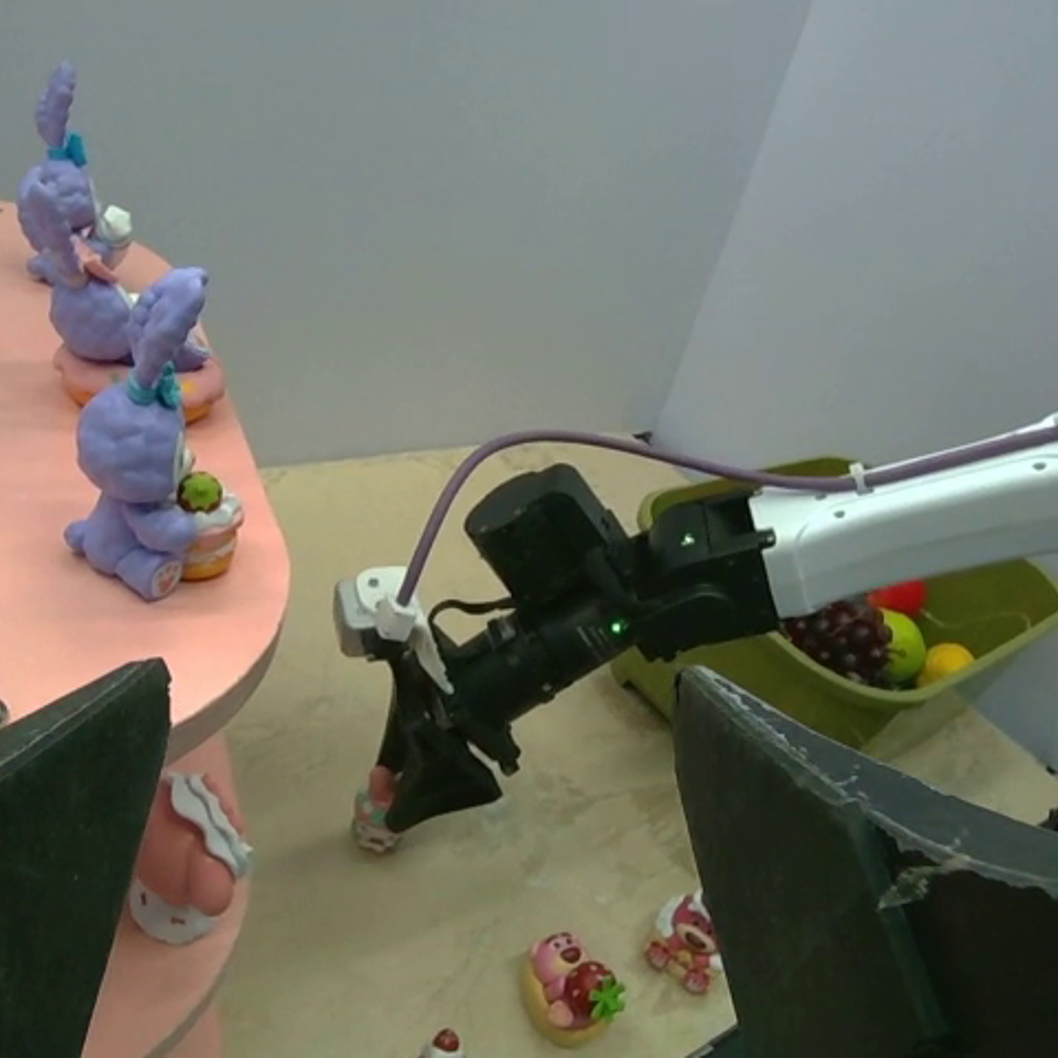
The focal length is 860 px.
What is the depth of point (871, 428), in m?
1.001
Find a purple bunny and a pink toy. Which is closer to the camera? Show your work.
Purple bunny: pixel (137, 534), depth ~ 23.7 cm
Pink toy: pixel (192, 858), depth ~ 30.6 cm
Depths: 23.7 < 30.6
Closer: purple bunny
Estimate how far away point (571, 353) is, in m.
1.120
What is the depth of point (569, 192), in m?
0.970
